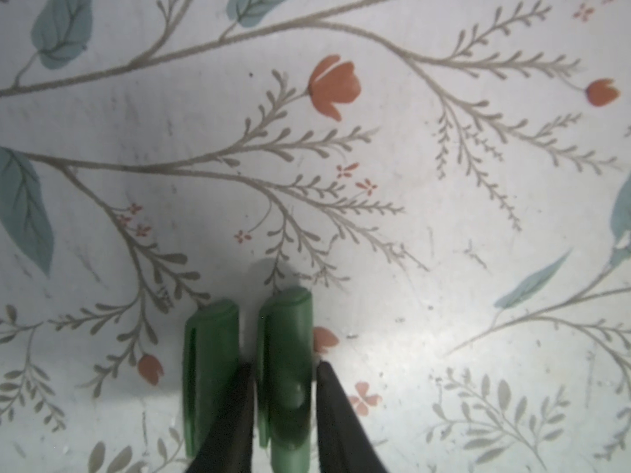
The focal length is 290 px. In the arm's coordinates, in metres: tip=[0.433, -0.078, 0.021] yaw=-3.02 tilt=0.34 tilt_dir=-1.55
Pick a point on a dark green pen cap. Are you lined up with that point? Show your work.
Dark green pen cap: at (285, 340)
Spot straight below the gripper: (282, 377)
Error right in the picture ≈ 0.001 m
Error up in the picture ≈ 0.015 m
Picture right, in the arm's axes = (cos(yaw), sin(yaw)) = (cos(-3.02), sin(-3.02)) = (-0.993, -0.121)
Picture up, in the arm's axes = (-sin(yaw), cos(yaw)) = (0.121, -0.993)
Move = error right · picture right + error up · picture up = 0.001 · (-0.993, -0.121) + 0.015 · (0.121, -0.993) = (0.001, -0.015) m
Goal = tip + move = (0.433, -0.078) + (0.001, -0.015) = (0.434, -0.093) m
Distance to move = √(0.001² + (-0.015)²) = 0.015 m
Lined up (within 0.02 m)? 0.015 < 0.02, so yes
